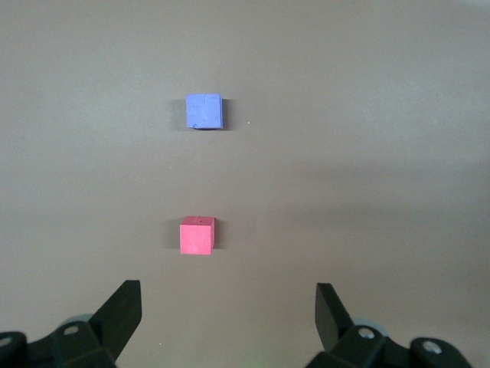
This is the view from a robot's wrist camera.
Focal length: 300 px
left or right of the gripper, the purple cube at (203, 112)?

left

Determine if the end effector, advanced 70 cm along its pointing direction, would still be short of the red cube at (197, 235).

no

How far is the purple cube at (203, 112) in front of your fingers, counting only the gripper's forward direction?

roughly 38.6 cm

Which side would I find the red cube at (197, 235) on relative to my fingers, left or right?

left

